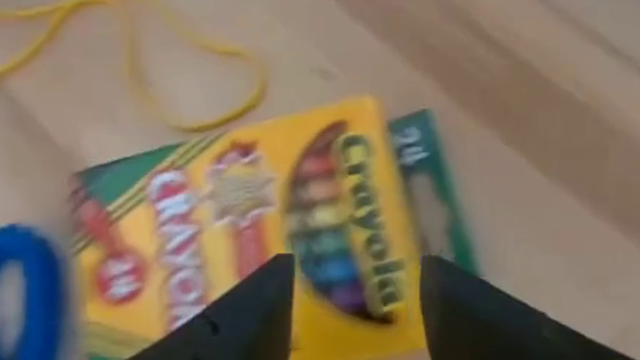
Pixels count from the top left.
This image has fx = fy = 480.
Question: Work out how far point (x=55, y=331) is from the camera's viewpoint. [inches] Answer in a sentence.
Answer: The range from the camera to point (x=55, y=331) is 6.3 in.

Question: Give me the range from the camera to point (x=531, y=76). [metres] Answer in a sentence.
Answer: The range from the camera to point (x=531, y=76) is 0.166 m.

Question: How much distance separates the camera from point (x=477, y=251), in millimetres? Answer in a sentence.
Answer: From the lens, point (x=477, y=251) is about 153 mm away.

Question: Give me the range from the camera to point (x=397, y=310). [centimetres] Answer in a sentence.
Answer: Looking through the camera, point (x=397, y=310) is about 12.1 cm away.

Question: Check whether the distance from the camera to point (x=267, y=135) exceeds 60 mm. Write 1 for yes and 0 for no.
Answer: 1

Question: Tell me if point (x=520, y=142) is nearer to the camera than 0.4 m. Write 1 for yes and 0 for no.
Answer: 1

